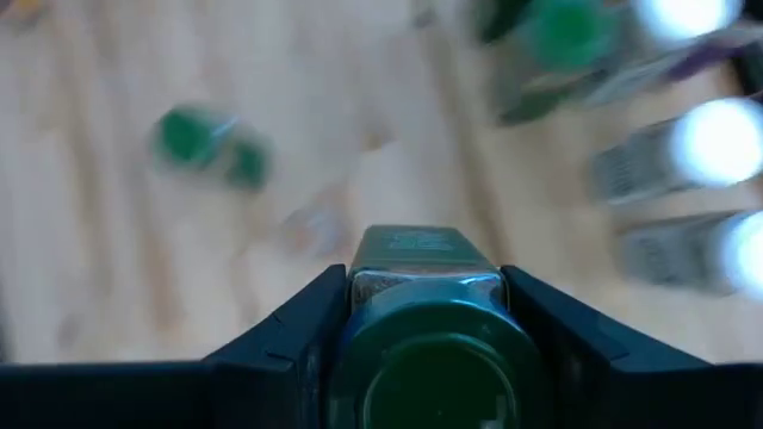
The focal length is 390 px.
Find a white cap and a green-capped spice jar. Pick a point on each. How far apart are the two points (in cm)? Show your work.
White cap: pixel (717, 136), depth ≈ 19.4 cm
Green-capped spice jar: pixel (205, 143), depth ≈ 26.0 cm
Offset across the image ≈ 29.0 cm
Depth offset = 26.0 - 19.4 = 6.6 cm
Total distance = √(offset across the image² + depth offset²) = √(29.0² + 6.6²) = 29.7 cm
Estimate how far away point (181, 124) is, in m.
0.260
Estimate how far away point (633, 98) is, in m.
0.305
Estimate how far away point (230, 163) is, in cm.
36.2
